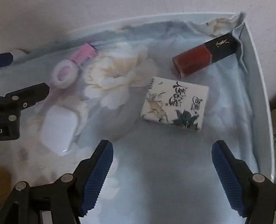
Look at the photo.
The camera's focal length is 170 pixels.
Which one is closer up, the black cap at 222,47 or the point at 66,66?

the black cap at 222,47

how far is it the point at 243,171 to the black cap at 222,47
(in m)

roughly 0.155 m

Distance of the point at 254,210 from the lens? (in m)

roughly 0.050 m

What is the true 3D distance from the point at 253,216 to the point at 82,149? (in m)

roughly 0.204 m

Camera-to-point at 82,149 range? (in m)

roughly 0.216 m

